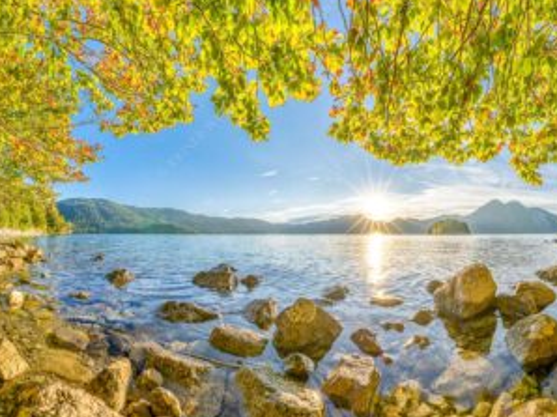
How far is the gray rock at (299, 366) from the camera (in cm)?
318.3
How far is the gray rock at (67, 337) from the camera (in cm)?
330.6
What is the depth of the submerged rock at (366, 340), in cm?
350.4
